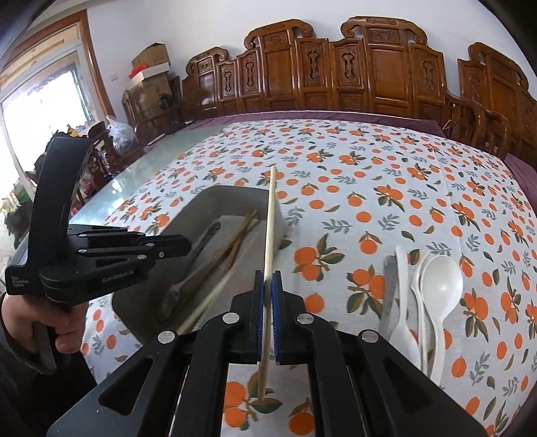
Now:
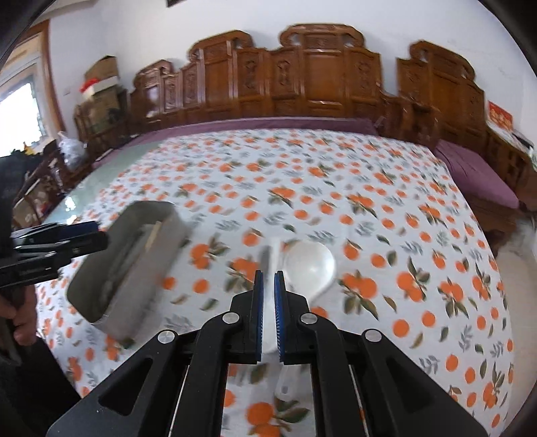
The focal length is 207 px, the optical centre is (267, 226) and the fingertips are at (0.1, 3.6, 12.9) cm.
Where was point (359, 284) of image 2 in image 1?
[475, 304]
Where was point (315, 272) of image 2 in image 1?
[444, 291]
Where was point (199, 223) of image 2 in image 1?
[298, 219]
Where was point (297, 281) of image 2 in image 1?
[428, 300]
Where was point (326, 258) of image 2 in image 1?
[457, 276]
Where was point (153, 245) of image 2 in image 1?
[254, 245]
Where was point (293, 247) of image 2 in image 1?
[428, 261]
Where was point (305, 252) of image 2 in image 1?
[435, 267]
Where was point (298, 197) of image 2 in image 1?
[407, 200]
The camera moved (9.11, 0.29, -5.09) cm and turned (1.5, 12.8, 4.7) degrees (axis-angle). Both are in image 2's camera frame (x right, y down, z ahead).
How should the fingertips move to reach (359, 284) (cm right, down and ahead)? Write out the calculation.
In image 1: (475, 304)
Lens distortion: too large to triangulate
Depth by eye ≈ 21.9 cm
Right of the camera ≈ 10.7 cm
Down from the camera ≈ 6.7 cm
From the fingertips = (right, down, depth) - fingertips = (10.7, 6.7, 21.9) - (0.1, 3.6, 12.9) = (10.6, 3.1, 9.0) cm
Between the fingers? no
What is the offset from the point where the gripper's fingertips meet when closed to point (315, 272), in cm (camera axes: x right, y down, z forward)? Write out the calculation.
In image 1: (444, 291)
Lens distortion: too large to triangulate
Depth by eye ≈ 22.3 cm
Right of the camera ≈ 5.3 cm
Down from the camera ≈ 5.1 cm
From the fingertips = (right, down, depth) - fingertips = (5.3, 5.1, 22.3) - (0.1, 3.6, 12.9) = (5.2, 1.5, 9.4) cm
Between the fingers? no
